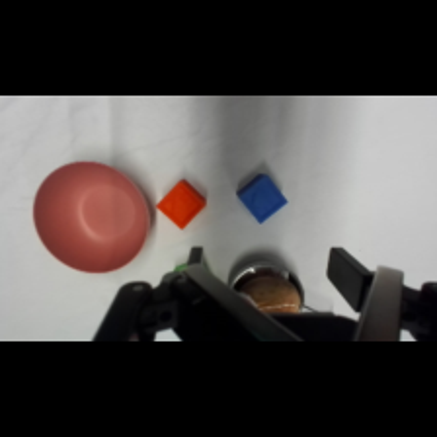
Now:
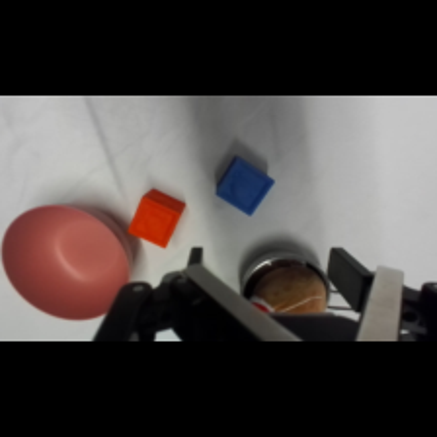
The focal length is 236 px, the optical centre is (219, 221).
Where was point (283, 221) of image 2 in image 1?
[280, 238]
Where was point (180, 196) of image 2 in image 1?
[203, 191]
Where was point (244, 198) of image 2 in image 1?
[260, 208]
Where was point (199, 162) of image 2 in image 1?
[229, 170]
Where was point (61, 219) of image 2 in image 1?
[96, 179]
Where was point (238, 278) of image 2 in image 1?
[228, 278]
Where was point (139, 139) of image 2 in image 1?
[187, 135]
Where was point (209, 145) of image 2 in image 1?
[241, 158]
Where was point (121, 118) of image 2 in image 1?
[179, 114]
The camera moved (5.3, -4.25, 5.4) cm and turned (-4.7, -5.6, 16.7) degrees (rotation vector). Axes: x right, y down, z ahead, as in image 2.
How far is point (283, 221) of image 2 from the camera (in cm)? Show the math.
Match in image 1: (280, 238)
Lens distortion: small
With the camera's turn undone = (280, 238) rotated by (4.7, 5.6, -16.7) degrees = (305, 197)
Parallax in y = 197 - 221 = -24 px
Pixels from centre = 197 - 221 = -24 px
Depth = (focal length · move down - pixels from centre · move ahead) / parallax = (236 · (-4.25) - (-24) · 5.4) / (-24) = (-1003 - (-129.6)) / (-24) = -873.4 / (-24) = 36.4 cm
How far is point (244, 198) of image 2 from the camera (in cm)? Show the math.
Match in image 1: (260, 208)
Lens distortion: small
With the camera's turn undone = (260, 208) rotated by (4.7, 5.6, -16.7) degrees = (276, 173)
Parallax in x = 276 - 244 = 32 px
Pixels from centre = 276 - 219 = 57 px
Depth = (focal length · move right - pixels from centre · move ahead) / parallax = (236 · 5.3 - 57 · 5.4) / 32 = (1250.8 - 307.8) / 32 = 943 / 32 = 29.5 cm
